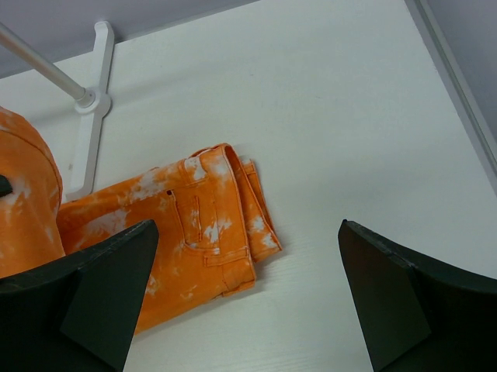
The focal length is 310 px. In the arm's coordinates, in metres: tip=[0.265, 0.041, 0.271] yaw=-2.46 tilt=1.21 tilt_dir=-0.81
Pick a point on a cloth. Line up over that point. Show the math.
Cloth: at (204, 201)
Where the gripper would land: (290, 269)
Gap right in the picture ≈ -0.111 m
Gap up in the picture ≈ 0.090 m
Picture right, in the arm's axes = (cos(yaw), sin(yaw)) = (cos(-2.46), sin(-2.46)) = (-0.777, -0.630)
Picture up, in the arm's axes = (-sin(yaw), cos(yaw)) = (0.630, -0.777)
Move = gap right × picture right + gap up × picture up = -0.111 × (-0.777, -0.630) + 0.090 × (0.630, -0.777) = (0.143, 0.000) m
Target = tip + move = (0.265, 0.041) + (0.143, 0.000) = (0.408, 0.041) m
Distance to move = √(0.143² + 0.000²) = 0.143 m
Lined up to begin with (within 0.02 m)? 0.143 ≥ 0.02, so no
